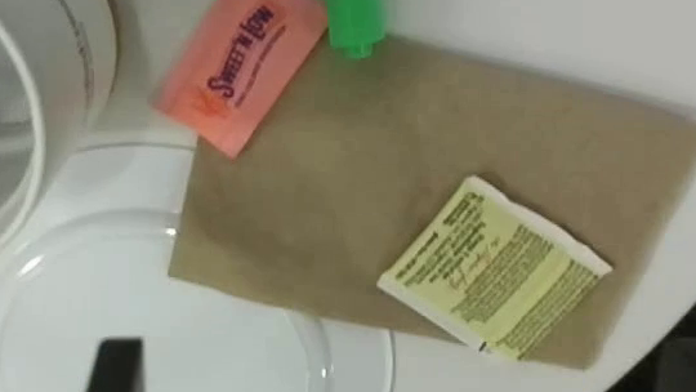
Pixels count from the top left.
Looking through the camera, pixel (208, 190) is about 0.340 meters away.
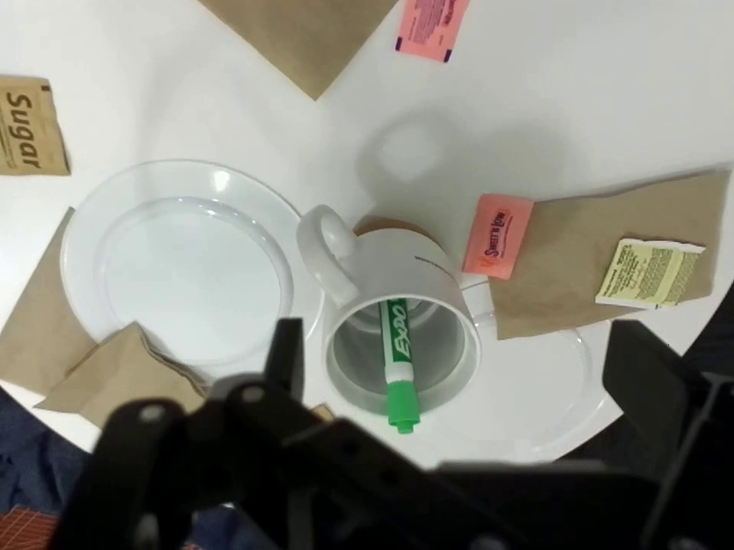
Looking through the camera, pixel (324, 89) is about 0.344 meters away.
